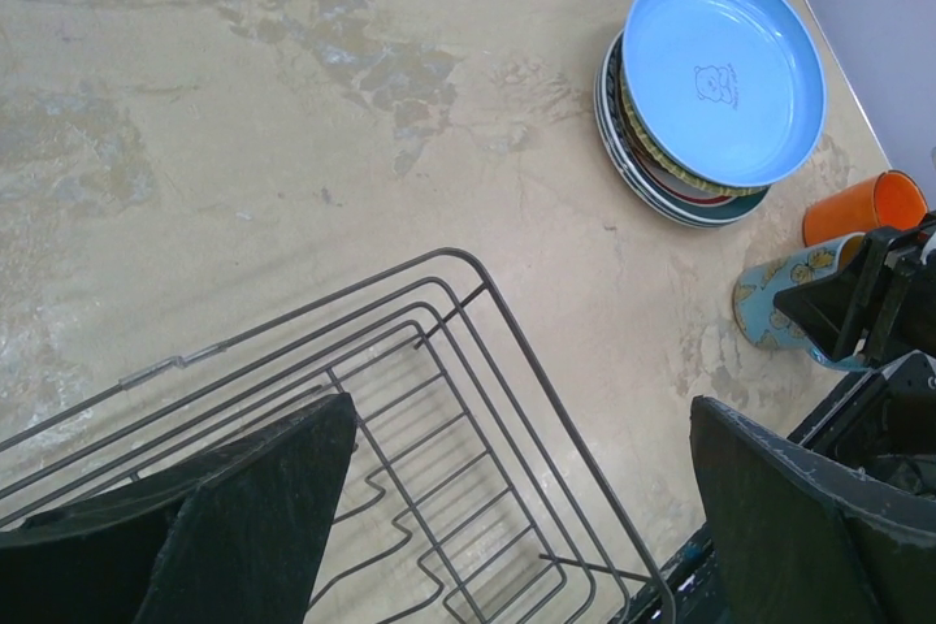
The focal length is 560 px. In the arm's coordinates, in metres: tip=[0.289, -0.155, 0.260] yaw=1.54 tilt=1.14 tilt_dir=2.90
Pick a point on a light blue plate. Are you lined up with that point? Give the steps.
Light blue plate: pixel (724, 85)
Spot straight below the gripper: (375, 439)
Offset right in the image ~ 0.263 m
Offset up in the image ~ 0.308 m
Image right, in the arm's axes = (cos(yaw), sin(yaw)) = (cos(1.54), sin(1.54)) = (0.031, 1.000)
Image up, in the arm's axes = (-sin(yaw), cos(yaw)) = (-1.000, 0.031)
Move = offset right * image right + offset up * image up = 0.263 * (0.031, 1.000) + 0.308 * (-1.000, 0.031) = (-0.300, 0.273) m
New position = tip + move = (0.289, -0.155) + (-0.300, 0.273) = (-0.011, 0.118) m
Distance to move = sqrt((-0.300)**2 + 0.273**2) = 0.406 m
Lined up (within 0.02 m)? 0.406 >= 0.02, so no
